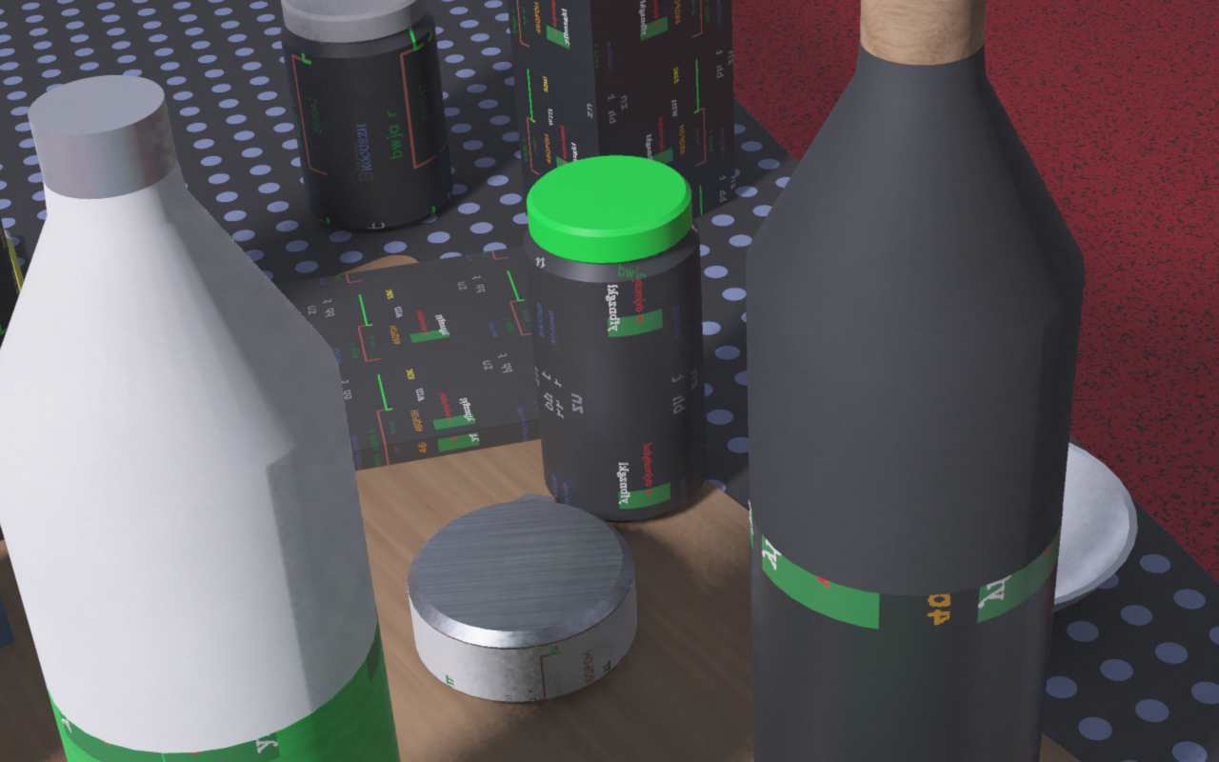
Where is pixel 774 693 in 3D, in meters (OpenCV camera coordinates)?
(0.048, 0.091, 0.572)

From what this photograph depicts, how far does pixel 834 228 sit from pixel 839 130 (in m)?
0.024

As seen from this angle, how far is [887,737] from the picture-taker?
0.552 metres

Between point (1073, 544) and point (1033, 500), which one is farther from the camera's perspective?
point (1073, 544)

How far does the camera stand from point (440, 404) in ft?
2.848

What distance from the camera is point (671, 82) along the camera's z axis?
96.7cm

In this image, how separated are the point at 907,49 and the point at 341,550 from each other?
185 mm

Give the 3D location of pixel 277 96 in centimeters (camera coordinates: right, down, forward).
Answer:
(-19.8, -16.9, 117.0)

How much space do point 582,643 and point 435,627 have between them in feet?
0.175

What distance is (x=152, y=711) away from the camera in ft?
1.576

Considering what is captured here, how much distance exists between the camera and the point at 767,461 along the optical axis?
0.530 metres

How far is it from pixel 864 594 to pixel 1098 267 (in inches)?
75.45

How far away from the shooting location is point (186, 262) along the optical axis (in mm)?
446

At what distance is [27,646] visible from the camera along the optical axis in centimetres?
76.2

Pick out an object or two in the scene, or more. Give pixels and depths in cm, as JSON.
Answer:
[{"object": "bottle", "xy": [178, 471], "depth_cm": 44.6}, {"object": "jar", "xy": [368, 110], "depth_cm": 98.0}]

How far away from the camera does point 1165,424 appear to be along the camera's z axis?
2.087 m

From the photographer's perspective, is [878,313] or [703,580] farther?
[703,580]
